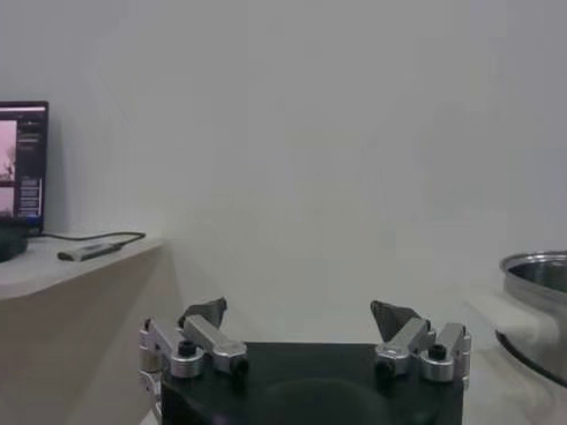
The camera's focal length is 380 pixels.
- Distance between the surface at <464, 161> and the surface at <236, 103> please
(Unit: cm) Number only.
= 40.7
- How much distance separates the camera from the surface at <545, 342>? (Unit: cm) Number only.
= 29.5
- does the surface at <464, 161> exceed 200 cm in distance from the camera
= no
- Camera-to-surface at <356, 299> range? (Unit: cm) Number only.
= 67.5
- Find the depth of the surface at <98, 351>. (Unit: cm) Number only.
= 75.2
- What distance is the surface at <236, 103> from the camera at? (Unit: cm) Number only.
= 67.9
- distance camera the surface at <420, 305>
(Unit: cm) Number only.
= 66.1
